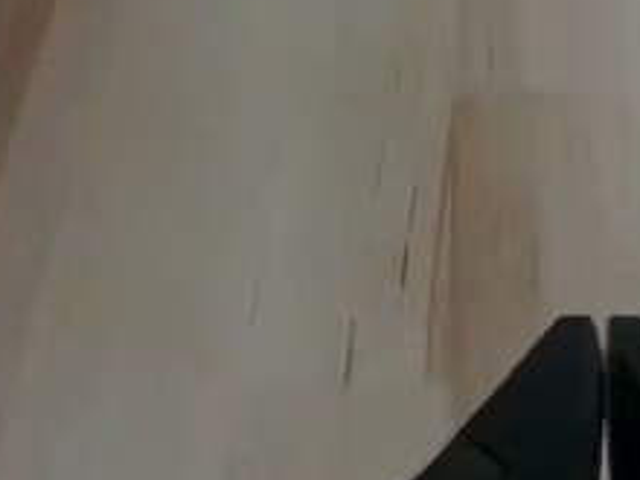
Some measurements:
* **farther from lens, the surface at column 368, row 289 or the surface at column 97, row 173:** surface at column 97, row 173
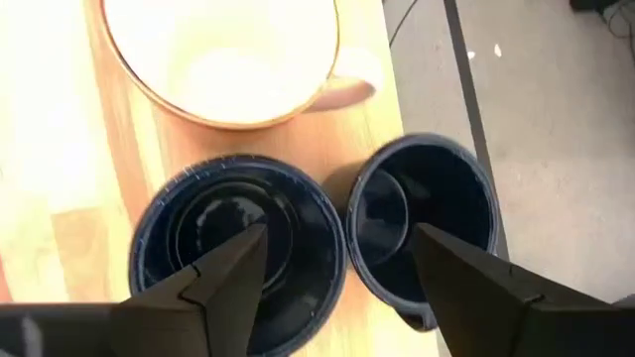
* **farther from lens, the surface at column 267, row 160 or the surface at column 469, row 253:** surface at column 267, row 160
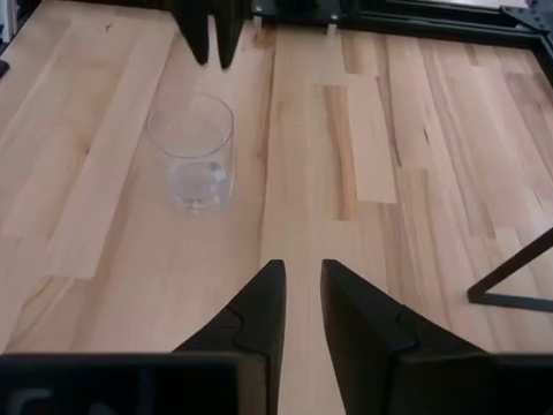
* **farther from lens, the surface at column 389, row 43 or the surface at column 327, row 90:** surface at column 389, row 43
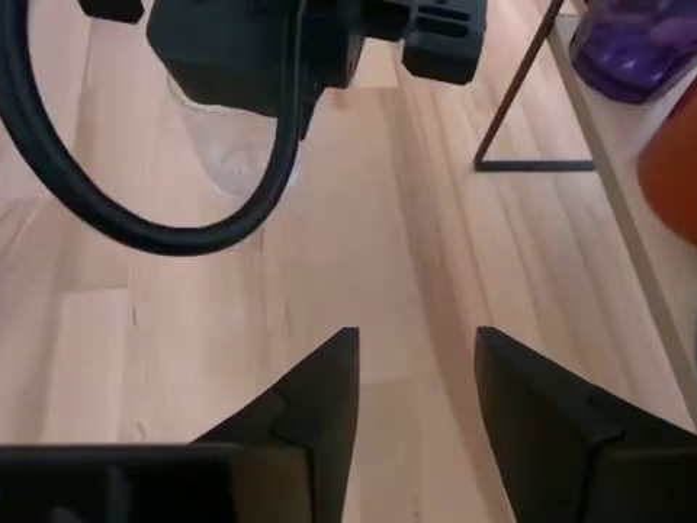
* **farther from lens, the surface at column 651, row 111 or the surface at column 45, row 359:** surface at column 45, row 359
